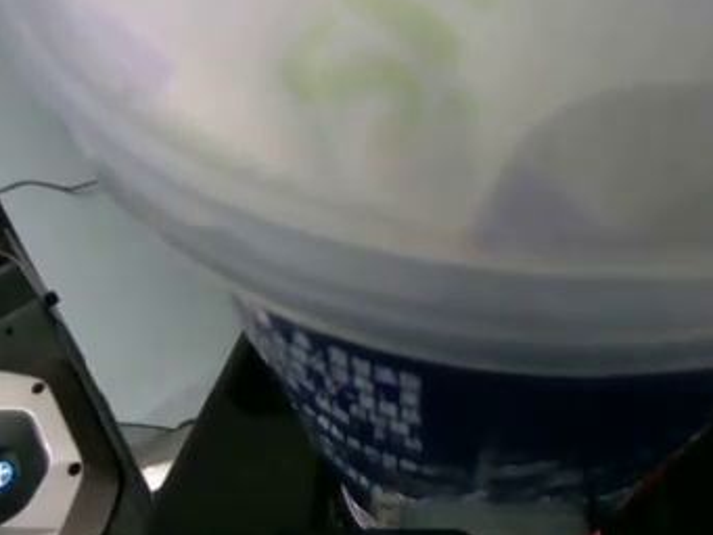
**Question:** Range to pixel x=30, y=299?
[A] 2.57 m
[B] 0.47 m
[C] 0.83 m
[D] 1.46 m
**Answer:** [B]

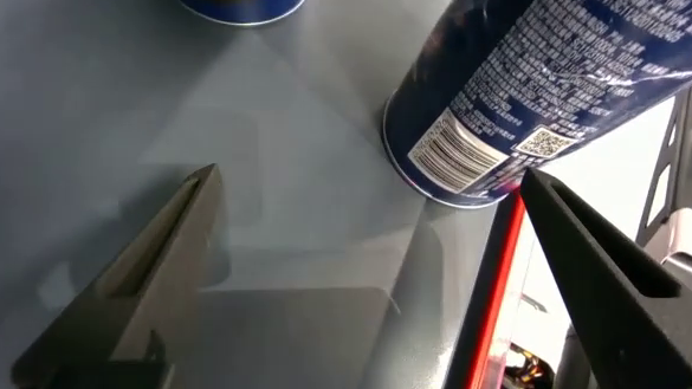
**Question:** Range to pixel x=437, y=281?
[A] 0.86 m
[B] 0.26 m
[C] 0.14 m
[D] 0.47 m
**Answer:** [C]

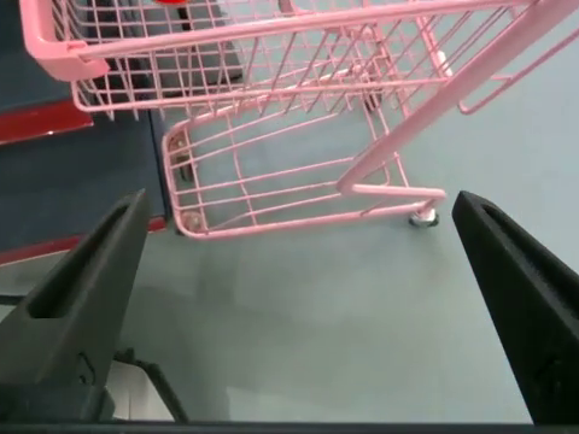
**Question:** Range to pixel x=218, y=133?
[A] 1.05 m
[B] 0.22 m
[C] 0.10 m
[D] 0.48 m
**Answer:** [A]

